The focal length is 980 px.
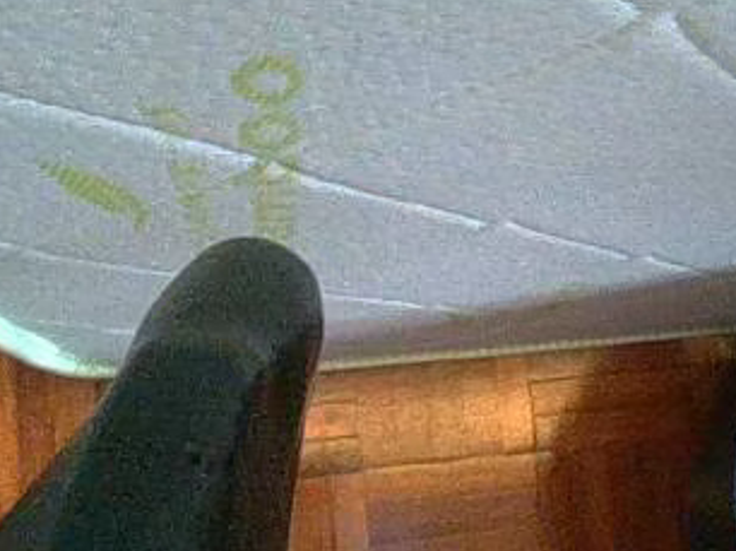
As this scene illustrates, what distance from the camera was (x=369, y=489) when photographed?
0.67 metres

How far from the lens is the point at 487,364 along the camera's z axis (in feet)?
2.28

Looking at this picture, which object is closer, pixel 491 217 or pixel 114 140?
pixel 114 140

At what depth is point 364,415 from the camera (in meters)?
0.68

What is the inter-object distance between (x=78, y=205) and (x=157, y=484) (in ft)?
0.70

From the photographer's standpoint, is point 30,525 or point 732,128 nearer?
point 30,525

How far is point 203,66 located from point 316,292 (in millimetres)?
98

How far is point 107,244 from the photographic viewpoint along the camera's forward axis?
30.9 centimetres

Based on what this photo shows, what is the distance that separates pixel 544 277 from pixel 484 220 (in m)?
0.12

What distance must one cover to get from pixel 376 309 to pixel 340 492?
24.3cm

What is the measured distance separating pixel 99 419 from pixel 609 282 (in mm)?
406

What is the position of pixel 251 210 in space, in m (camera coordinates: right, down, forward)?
(-0.033, -0.019, 0.282)

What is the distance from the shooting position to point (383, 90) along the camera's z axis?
20.3cm

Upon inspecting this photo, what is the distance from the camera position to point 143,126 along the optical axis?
0.697ft

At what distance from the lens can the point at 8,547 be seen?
0.210ft

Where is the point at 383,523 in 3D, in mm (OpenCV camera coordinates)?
(11, 168, 668)

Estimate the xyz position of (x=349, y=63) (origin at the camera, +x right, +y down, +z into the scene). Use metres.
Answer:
(-0.003, -0.041, 0.190)

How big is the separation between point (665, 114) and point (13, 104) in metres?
0.14

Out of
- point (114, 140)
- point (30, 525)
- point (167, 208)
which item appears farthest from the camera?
point (167, 208)

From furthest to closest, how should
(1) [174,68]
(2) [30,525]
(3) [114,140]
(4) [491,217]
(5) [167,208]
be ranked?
(4) [491,217], (5) [167,208], (3) [114,140], (1) [174,68], (2) [30,525]

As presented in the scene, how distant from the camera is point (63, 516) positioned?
0.06 metres

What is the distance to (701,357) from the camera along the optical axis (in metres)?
0.71

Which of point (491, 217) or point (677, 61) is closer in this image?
point (677, 61)
